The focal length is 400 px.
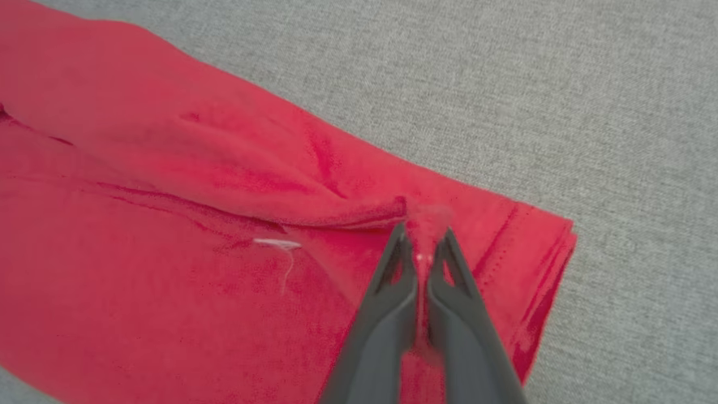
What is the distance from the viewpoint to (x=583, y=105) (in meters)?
0.15

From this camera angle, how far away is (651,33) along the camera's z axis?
156 millimetres

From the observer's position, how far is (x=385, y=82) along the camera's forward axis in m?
0.17

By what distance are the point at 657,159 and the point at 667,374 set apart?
7.8 centimetres

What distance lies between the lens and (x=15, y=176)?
0.667 feet

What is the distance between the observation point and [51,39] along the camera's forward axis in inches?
8.04

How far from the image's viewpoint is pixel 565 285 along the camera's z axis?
136mm

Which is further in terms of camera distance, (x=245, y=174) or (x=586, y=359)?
(x=245, y=174)

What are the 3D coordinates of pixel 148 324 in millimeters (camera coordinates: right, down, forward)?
(-83, 49, 167)

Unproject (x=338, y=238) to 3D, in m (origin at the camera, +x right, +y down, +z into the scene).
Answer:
(-0.007, 0.013, 0.145)

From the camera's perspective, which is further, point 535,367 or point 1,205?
point 1,205

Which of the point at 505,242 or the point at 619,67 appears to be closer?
the point at 505,242

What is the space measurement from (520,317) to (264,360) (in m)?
0.09

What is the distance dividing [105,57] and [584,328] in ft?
0.75

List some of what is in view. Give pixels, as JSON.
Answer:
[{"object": "loose white thread", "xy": [278, 244]}]

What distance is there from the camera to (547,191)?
0.478ft

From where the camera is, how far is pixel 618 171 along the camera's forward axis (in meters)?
0.14

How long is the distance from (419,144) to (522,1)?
86 mm
